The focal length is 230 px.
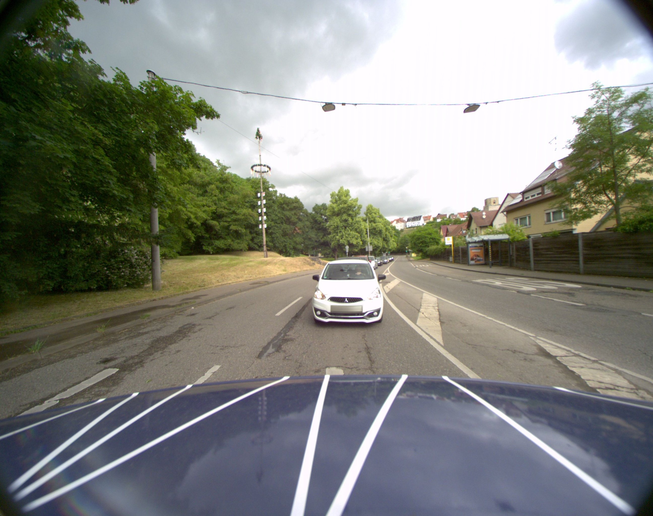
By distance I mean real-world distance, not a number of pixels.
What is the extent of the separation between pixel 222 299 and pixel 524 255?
745 inches

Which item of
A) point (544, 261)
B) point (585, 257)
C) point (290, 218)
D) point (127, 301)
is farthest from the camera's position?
point (290, 218)

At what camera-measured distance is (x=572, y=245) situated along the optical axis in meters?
11.8

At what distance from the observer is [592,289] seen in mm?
8813

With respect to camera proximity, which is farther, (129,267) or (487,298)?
(129,267)

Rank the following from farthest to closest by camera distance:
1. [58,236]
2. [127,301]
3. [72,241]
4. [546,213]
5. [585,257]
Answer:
[546,213] → [585,257] → [127,301] → [72,241] → [58,236]

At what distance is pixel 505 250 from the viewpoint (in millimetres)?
19430

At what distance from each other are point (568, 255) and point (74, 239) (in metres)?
20.6

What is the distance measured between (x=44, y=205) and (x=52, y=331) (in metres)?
3.14

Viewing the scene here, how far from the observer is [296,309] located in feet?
24.8

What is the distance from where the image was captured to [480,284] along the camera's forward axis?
473 inches

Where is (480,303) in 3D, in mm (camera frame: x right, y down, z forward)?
(5076, 1427, 7634)

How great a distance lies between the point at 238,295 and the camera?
10517 millimetres

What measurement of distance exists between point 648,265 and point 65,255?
19758 mm

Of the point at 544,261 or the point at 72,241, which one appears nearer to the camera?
the point at 72,241

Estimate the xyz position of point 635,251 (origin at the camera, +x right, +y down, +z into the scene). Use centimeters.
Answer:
(1240, -38, 924)

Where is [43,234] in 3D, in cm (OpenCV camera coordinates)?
(-754, -70, 608)

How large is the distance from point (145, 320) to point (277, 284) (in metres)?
8.82

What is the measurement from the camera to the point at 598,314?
6.02m

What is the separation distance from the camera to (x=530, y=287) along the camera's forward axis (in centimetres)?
1017

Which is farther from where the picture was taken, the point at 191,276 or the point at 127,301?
the point at 191,276

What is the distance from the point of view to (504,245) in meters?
19.5

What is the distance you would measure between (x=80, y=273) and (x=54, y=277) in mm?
865
